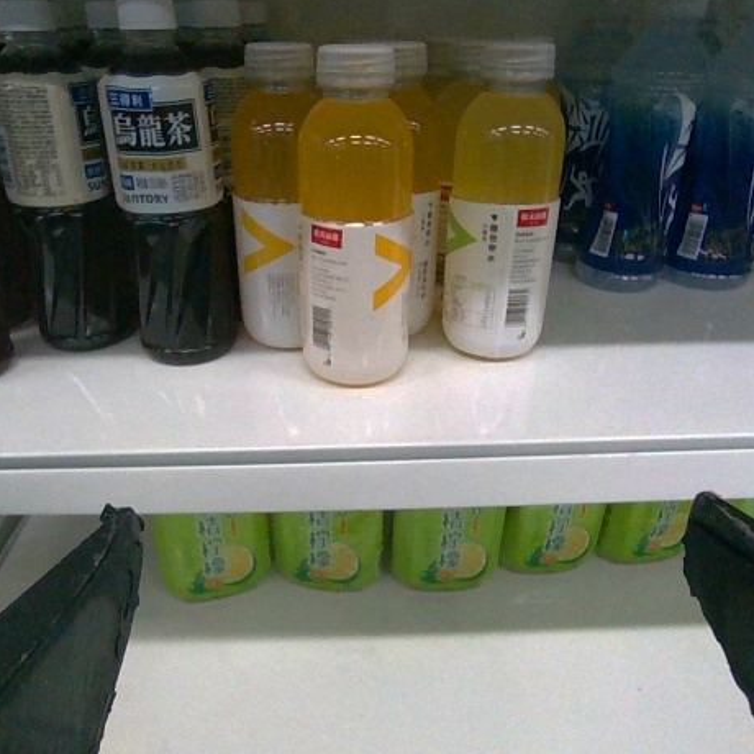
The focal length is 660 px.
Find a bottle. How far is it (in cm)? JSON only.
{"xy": [356, 138], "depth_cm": 33.0}
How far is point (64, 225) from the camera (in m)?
0.395
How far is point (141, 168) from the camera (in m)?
0.359
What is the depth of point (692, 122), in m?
0.484
